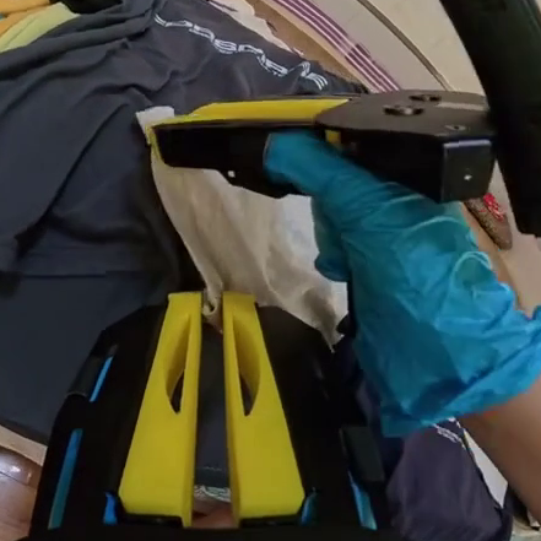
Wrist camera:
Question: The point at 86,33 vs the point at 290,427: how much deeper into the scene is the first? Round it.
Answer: 17 cm

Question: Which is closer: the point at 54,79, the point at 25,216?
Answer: The point at 25,216

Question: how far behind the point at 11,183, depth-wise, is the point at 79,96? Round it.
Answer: 5 cm

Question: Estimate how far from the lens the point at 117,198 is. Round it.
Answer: 21 cm

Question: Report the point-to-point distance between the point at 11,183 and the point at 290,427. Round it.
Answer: 20 cm

